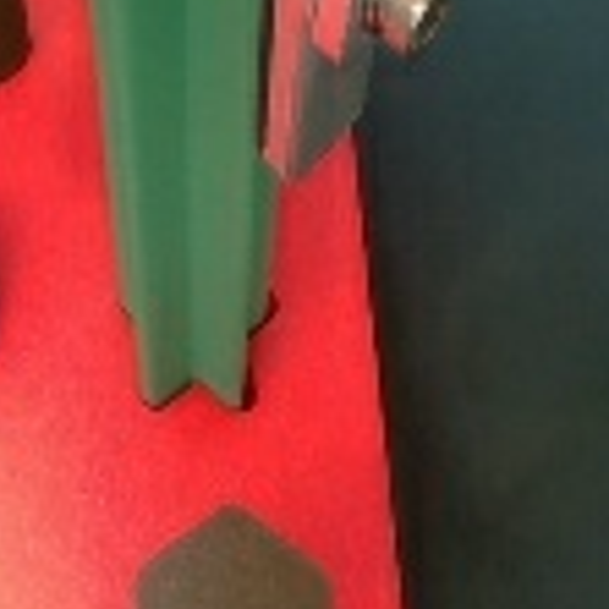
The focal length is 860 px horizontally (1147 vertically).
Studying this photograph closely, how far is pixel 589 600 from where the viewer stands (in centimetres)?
19.6

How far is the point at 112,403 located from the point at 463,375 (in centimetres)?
9.5

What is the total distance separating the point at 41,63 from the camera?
9.09 inches

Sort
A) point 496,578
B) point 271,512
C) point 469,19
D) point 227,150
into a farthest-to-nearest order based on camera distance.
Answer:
point 469,19 > point 496,578 > point 271,512 > point 227,150

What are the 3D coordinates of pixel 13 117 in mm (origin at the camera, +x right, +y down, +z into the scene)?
(-78, -38, 221)

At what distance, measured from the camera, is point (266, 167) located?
145 millimetres

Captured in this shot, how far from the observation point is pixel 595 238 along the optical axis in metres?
0.220

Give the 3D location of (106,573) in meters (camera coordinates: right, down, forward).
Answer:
(-0.040, 0.041, 0.173)

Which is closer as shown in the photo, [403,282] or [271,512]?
[271,512]

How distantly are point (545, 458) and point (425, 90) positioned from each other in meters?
0.101

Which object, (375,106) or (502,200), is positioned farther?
(375,106)

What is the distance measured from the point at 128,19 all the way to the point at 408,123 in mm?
166

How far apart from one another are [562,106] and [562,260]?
0.034 m

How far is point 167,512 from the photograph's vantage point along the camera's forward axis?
0.595 feet

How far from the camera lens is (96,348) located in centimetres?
19.5

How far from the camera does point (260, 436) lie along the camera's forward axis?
0.631ft

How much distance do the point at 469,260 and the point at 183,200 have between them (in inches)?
4.41

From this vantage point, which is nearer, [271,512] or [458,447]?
[271,512]

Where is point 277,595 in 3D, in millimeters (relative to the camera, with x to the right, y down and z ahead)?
(-4, 33, 133)

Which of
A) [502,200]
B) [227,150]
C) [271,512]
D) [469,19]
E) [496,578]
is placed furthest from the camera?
[469,19]

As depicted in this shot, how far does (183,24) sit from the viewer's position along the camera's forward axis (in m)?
0.126

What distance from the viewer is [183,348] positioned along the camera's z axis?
18.3 cm

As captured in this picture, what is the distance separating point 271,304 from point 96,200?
5.0 centimetres
